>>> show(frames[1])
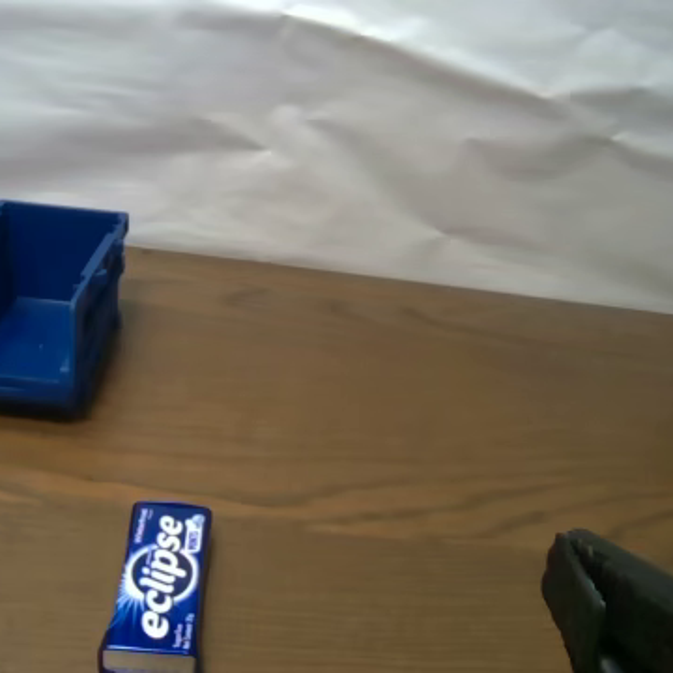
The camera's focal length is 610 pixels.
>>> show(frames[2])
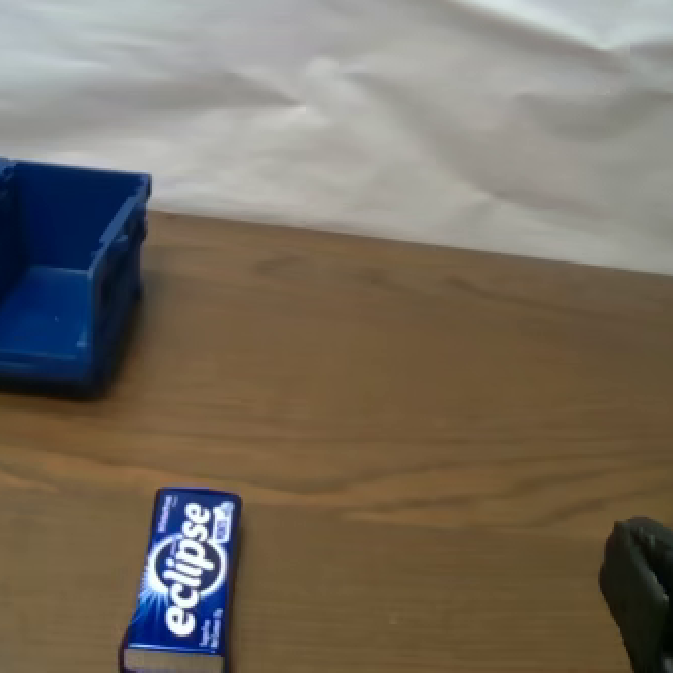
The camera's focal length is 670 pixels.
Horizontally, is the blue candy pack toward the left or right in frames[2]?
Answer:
Left
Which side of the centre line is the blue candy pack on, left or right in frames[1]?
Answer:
Left
